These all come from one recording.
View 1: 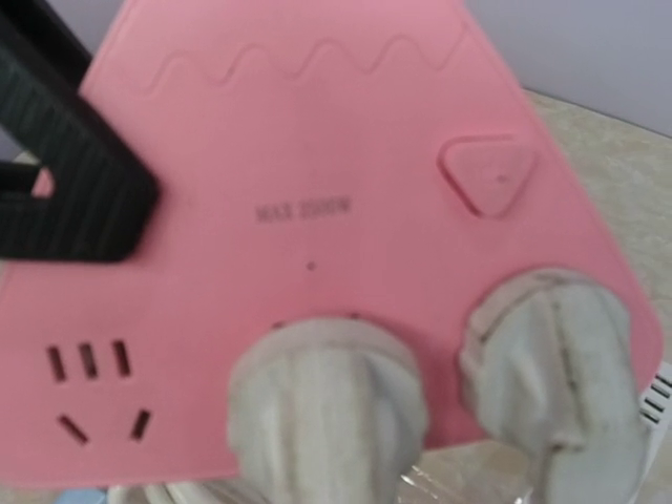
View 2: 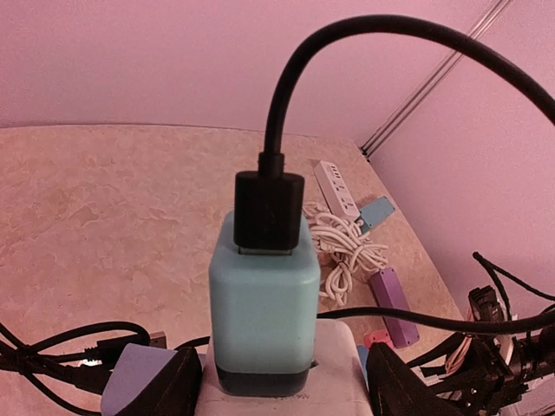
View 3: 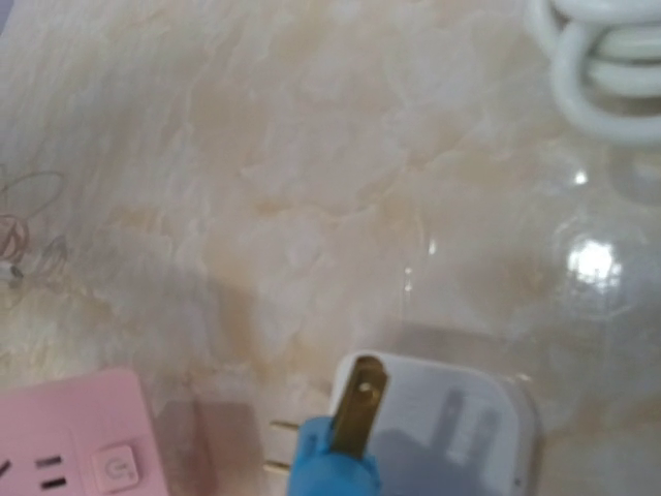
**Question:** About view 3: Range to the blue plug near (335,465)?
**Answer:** 0.10 meters

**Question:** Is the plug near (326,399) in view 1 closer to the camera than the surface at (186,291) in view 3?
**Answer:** Yes

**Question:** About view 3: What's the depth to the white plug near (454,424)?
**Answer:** 0.12 meters

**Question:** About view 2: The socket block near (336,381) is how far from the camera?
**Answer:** 0.08 meters

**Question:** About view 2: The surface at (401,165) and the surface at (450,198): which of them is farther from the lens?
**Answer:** The surface at (401,165)

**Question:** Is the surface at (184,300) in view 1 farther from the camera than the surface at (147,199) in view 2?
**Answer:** No

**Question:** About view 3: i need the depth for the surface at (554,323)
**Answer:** 0.13 meters

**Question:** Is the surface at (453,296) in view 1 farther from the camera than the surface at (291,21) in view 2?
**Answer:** No

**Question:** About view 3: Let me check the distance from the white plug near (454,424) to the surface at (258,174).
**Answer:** 0.13 meters

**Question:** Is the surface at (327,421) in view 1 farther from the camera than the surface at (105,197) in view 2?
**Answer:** No

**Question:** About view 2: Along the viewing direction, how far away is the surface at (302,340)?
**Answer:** 0.07 meters

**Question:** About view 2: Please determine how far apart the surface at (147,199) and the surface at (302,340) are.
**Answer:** 0.43 meters

